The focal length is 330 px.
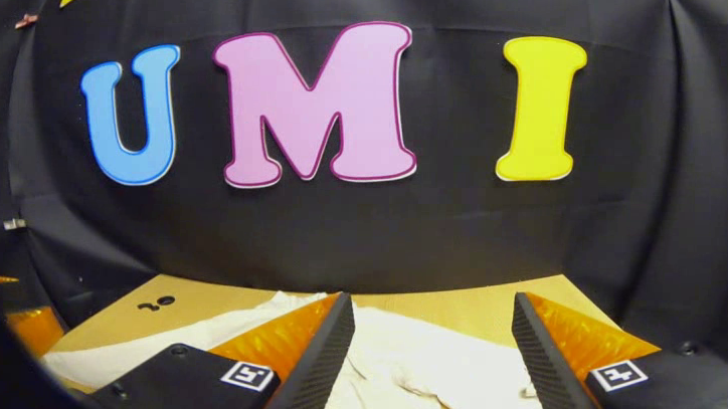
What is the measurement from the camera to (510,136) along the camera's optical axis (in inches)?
20.84

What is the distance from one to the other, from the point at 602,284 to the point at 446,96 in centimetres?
62.6

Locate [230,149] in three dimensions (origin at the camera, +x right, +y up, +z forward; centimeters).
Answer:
(-25.3, 10.6, 56.3)

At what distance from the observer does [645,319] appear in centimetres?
49.9

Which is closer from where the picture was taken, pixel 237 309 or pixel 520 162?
pixel 520 162

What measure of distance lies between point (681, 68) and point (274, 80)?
2.844 feet

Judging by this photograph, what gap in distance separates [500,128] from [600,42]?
0.308 meters

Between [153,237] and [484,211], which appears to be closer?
[484,211]

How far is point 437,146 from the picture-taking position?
0.545m

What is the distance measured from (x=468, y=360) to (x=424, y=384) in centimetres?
9.2

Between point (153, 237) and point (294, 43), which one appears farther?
point (153, 237)

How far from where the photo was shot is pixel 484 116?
0.518 meters

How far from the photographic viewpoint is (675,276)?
43.9 cm

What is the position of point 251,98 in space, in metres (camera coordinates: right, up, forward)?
(-0.204, 0.199, 0.516)

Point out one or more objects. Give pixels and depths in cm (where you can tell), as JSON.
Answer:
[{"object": "sleeve", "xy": [471, 379], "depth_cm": 40.8}, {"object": "garment", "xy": [382, 400]}]

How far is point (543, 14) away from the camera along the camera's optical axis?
1.401ft

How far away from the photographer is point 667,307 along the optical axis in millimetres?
449

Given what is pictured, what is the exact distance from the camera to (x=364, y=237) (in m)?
0.642
